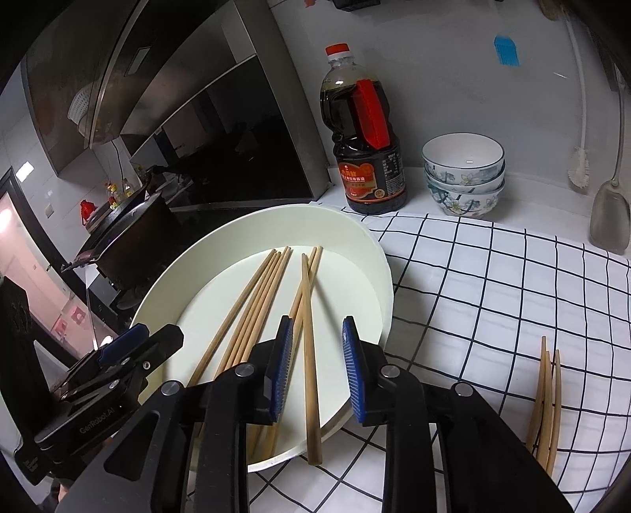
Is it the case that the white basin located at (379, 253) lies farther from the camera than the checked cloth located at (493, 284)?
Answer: No
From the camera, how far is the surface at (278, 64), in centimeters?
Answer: About 29.0cm
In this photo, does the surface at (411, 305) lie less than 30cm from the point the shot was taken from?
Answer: Yes
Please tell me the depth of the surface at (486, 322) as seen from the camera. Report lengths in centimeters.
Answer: About 18.6cm
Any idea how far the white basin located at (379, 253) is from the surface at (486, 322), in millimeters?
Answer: About 130mm
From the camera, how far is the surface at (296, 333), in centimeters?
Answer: About 21.6cm
